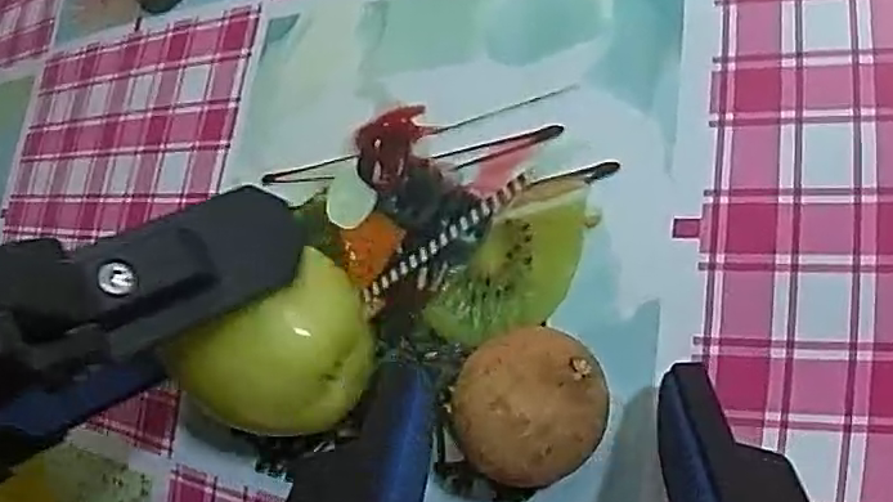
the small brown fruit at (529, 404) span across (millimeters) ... 26
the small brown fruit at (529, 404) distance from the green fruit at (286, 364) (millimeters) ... 47
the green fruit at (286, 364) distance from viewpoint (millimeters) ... 136
